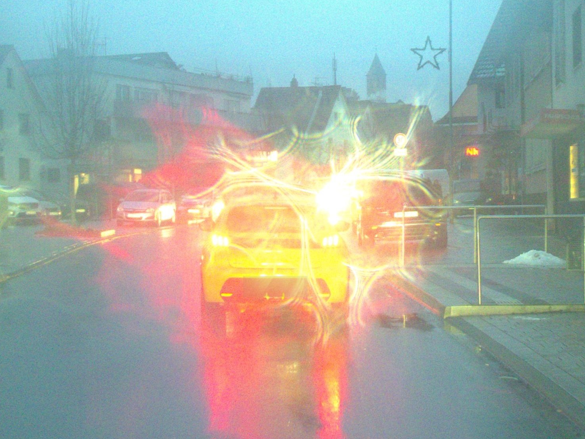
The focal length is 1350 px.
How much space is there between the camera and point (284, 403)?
578 inches

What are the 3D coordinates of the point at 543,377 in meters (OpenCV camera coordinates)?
(2.02, 1.27, 10.88)

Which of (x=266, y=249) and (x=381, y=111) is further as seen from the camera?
(x=381, y=111)

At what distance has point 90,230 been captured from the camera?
43.2 meters

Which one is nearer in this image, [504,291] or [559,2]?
[504,291]

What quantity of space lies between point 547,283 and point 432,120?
38891 mm

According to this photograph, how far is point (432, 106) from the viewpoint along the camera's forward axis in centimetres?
5787

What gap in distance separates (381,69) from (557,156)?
690 inches

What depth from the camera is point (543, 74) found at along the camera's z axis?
45.5 m

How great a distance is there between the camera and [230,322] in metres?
14.7

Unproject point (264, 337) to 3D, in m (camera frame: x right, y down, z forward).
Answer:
(-0.31, 1.27, 14.64)

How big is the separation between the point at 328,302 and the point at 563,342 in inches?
112

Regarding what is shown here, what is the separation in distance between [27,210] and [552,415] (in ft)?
150

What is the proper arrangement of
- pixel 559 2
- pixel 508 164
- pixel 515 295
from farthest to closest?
1. pixel 508 164
2. pixel 559 2
3. pixel 515 295

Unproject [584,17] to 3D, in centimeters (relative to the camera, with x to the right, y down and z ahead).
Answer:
(683, -468, 3151)

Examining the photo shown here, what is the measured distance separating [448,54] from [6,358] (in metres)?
38.0

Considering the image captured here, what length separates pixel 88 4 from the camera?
4416 centimetres

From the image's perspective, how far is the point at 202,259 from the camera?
48.6ft

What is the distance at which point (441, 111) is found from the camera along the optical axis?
2280 inches

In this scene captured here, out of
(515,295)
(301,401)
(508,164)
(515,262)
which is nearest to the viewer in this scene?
(301,401)

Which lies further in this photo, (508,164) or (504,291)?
(508,164)

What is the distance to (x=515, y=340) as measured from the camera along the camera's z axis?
43.4 ft

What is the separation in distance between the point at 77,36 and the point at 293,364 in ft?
102
